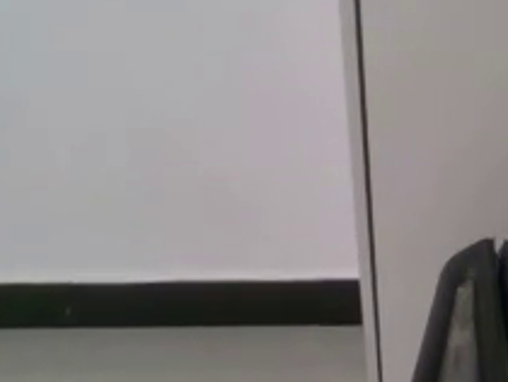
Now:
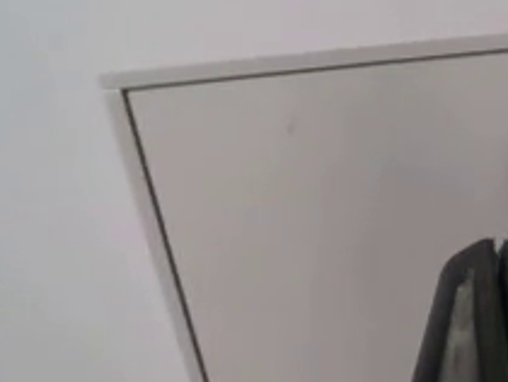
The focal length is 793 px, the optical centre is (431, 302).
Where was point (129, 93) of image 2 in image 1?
out of view
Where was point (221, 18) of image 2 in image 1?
out of view
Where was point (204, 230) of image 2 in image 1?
out of view
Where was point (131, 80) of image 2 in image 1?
out of view
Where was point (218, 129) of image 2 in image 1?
out of view
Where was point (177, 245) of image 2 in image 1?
out of view
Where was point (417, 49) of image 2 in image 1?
out of view
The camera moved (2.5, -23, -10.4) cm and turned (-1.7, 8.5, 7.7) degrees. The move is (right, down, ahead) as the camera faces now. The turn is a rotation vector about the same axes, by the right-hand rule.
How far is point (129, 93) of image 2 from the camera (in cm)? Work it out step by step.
In image 1: out of view, so can't triangulate
Estimated depth ≈ 39.0 cm
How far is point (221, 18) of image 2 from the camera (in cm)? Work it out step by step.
In image 1: out of view, so can't triangulate
Estimated depth ≈ 42.8 cm
